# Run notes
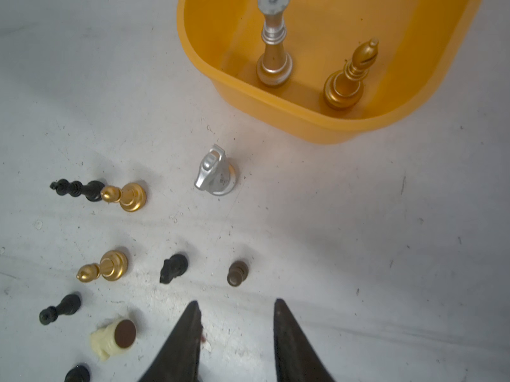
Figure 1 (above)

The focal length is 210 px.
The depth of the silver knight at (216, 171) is 14.6 centimetres.
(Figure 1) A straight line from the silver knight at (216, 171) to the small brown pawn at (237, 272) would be 7.1 centimetres long.
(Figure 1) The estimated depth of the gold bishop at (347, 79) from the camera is 16.2 centimetres.
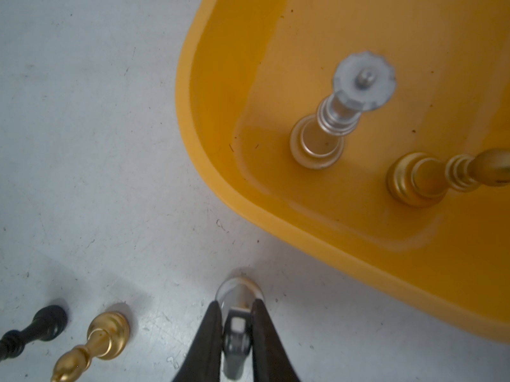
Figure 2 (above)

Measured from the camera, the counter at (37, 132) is 13.9 centimetres away.
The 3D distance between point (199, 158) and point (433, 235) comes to 13.8 centimetres.
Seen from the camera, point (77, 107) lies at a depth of 14.1 centimetres.
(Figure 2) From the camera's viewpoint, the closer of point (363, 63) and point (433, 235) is point (363, 63).
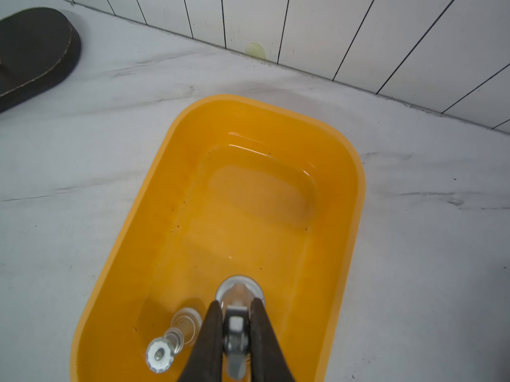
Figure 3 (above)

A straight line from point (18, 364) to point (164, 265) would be 15.9 centimetres long.
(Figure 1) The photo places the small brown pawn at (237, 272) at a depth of 15.6 centimetres.
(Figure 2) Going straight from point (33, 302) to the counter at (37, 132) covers 10.9 centimetres.
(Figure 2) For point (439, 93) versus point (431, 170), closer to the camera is point (431, 170).
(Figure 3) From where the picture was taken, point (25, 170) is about 22.8 centimetres away.
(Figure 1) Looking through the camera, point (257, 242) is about 18.2 centimetres away.
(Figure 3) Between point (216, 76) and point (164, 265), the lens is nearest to point (164, 265).
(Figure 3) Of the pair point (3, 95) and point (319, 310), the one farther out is point (3, 95).
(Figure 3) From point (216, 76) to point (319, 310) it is 26.6 centimetres.
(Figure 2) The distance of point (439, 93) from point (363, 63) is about 10.4 centimetres.
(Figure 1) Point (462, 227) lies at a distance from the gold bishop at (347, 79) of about 13.3 centimetres.
